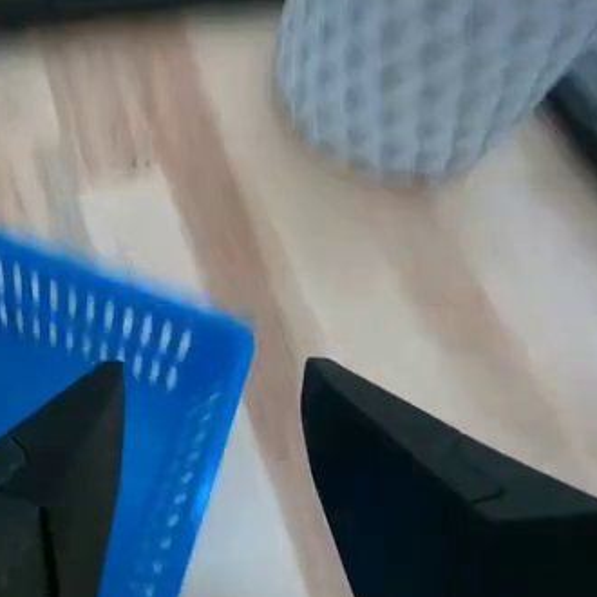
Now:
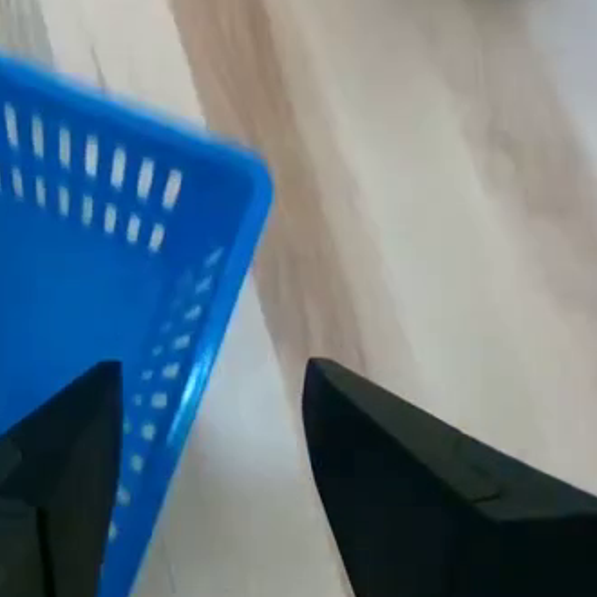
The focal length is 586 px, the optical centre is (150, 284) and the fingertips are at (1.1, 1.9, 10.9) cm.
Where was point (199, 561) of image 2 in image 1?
out of view
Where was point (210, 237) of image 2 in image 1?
[212, 378]
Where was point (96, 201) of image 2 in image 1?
[128, 352]
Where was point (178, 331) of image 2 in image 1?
[190, 449]
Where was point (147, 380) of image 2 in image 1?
[168, 491]
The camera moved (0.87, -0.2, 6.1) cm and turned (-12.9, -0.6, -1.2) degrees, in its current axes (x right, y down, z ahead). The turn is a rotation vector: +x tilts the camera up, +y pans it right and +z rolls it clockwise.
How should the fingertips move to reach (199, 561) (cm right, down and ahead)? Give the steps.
Same point in image 1: out of view, so can't triangulate
Depth by eye ≈ 15.9 cm
Right of the camera = (x - centre x) * depth / focal length = (199 - 150) * 15.9 / 586 = 1.3 cm
Down from the camera = (y - centre y) * depth / focal length = (561 - 284) * 15.9 / 586 = 7.5 cm
From the fingertips = (right, down, depth) - fingertips = (1.3, 7.5, 15.9) - (1.1, 1.9, 10.9) = (0.2, 5.6, 5.0) cm
Is that point where the fingertips would close? no
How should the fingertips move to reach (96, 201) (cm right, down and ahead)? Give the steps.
Same point in image 1: (128, 352)
Lens distortion: small
Corrected for the turn = (128, 352) rotated by (12.9, 0.6, 1.2) degrees = (134, 219)
Parallax in x = 134 - 96 = 38 px
Pixels from centre = 134 - 150 = -16 px
Depth = (focal length * move right - pixels from centre * move ahead) / parallax = (586 * 0.87 - (-16) * 6.1) / 38 = (509.82 - (-97.6)) / 38 = 607.42 / 38 = 16.0 cm
Right of the camera = (x - centre x) * depth / focal length = (96 - 150) * 16.0 / 586 = -1.5 cm
Down from the camera = (y - centre y) * depth / focal length = (201 - 284) * 16.0 / 586 = -2.3 cm
From the fingertips = (right, down, depth) - fingertips = (-1.5, -2.3, 16.0) - (1.1, 1.9, 10.9) = (-2.6, -4.2, 5.1) cm
Is that point where the fingertips would close? no
